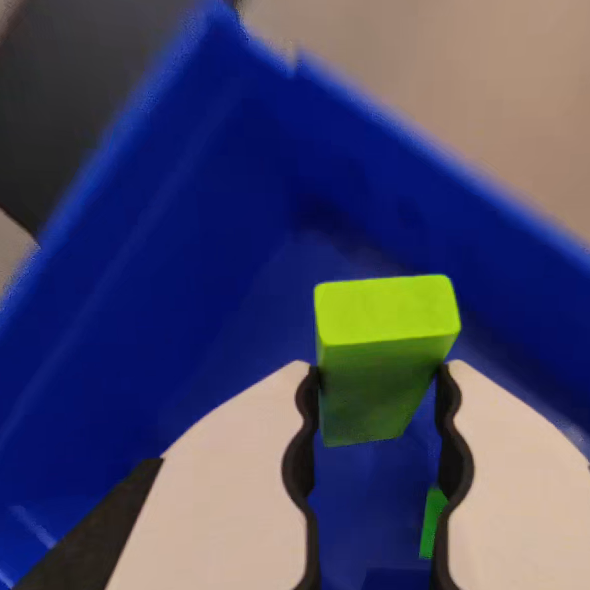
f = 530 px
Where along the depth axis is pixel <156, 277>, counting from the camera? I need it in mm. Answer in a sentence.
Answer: Pixel <156, 277> sits 228 millimetres from the camera.
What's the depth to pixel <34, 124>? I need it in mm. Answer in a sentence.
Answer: In camera coordinates, pixel <34, 124> has a depth of 342 millimetres.
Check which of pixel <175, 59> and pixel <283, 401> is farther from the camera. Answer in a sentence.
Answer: Comparing how far pixel <175, 59> and pixel <283, 401> are from the camera, the farther is pixel <175, 59>.
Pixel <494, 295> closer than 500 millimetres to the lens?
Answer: Yes.
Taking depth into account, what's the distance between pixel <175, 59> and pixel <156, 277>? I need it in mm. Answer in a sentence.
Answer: A string stretched from pixel <175, 59> to pixel <156, 277> would measure 78 millimetres.
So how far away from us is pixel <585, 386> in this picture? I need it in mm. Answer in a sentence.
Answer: From the look of it, pixel <585, 386> is 200 millimetres from the camera.
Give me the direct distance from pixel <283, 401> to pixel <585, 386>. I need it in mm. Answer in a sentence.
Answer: The Euclidean distance from pixel <283, 401> to pixel <585, 386> measures 153 millimetres.
